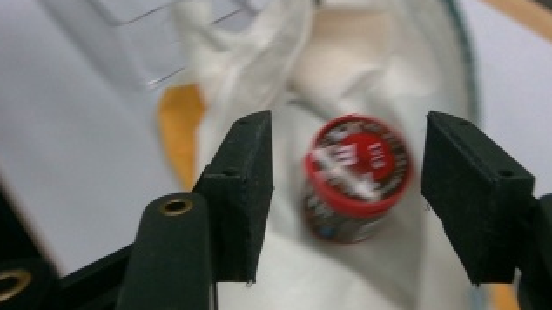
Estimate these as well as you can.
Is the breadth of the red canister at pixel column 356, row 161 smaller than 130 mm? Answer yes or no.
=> yes
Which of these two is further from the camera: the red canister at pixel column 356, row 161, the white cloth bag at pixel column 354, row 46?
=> the white cloth bag
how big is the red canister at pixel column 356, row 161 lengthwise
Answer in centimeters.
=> 9.0 cm
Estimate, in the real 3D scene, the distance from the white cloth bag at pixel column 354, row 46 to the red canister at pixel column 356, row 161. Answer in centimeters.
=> 11.6 cm
